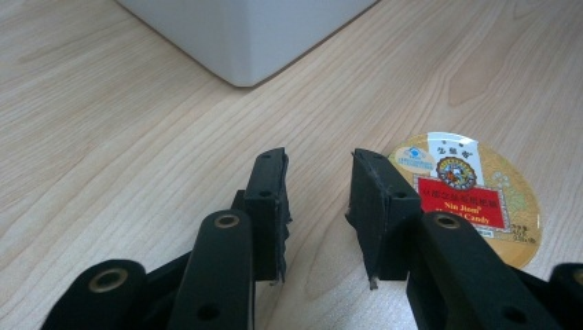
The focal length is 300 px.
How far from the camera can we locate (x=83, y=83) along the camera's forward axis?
0.595 feet

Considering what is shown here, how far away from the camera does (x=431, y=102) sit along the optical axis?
0.614ft

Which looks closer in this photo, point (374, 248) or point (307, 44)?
point (374, 248)

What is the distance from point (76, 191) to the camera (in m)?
0.146

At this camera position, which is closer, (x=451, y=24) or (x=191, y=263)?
(x=191, y=263)

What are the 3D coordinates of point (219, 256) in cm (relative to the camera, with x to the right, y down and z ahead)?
(-1.5, 1.9, 6.3)

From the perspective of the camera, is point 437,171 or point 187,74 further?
point 187,74

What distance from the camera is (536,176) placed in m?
0.163

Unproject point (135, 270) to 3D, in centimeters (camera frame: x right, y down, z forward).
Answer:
(-3.2, 2.2, 6.1)

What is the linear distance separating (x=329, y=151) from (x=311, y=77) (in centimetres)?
5.8

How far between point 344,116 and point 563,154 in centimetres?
12.8

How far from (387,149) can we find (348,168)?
2.7 cm

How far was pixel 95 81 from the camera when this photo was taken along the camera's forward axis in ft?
0.599

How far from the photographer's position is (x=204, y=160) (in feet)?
0.521

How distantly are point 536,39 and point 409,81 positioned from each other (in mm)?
122

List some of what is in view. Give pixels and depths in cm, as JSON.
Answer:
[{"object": "white box", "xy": [248, 41], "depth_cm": 14.8}, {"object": "tin", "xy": [475, 200], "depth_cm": 12.8}]

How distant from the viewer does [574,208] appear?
15.4 cm

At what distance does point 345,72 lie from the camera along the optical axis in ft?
0.648
